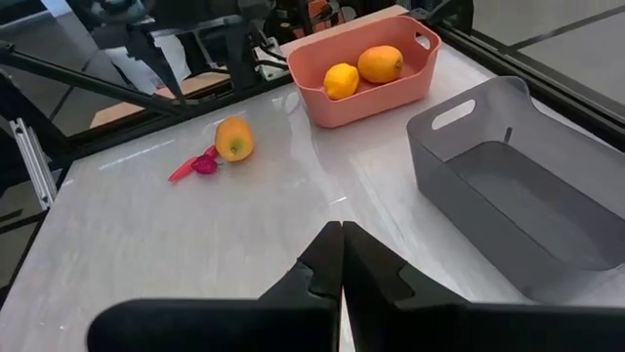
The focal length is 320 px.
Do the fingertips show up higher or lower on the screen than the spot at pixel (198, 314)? higher
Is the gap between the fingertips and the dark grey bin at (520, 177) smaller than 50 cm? yes
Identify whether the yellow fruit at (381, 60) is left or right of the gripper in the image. right
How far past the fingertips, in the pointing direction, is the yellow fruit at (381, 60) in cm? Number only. 42.0
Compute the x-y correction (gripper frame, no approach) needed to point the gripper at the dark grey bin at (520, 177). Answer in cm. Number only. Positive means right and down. 21.2, 6.3
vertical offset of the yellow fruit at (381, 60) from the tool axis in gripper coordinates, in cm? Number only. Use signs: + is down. -5.4
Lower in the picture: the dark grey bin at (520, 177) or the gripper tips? the gripper tips
